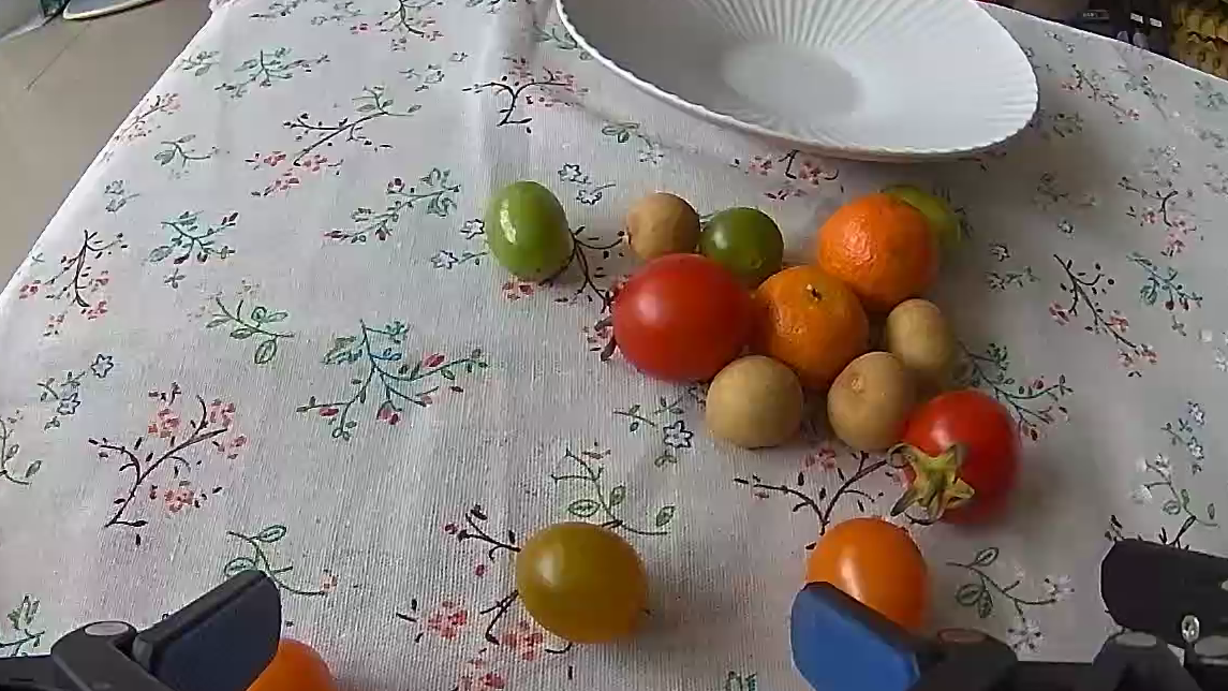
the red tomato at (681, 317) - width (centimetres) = 3.7
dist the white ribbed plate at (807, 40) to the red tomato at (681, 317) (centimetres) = 21.6
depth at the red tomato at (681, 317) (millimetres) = 211
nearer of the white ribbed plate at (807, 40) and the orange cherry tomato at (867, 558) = orange cherry tomato
